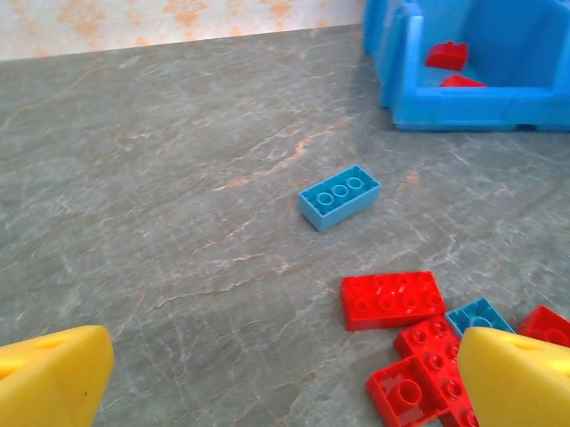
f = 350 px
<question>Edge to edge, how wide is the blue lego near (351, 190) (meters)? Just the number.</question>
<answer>0.036</answer>
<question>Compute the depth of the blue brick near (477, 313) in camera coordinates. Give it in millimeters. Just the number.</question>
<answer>226</answer>
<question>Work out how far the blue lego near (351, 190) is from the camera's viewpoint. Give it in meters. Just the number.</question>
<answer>0.294</answer>
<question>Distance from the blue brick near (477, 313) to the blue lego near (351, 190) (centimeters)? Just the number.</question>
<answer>12.8</answer>
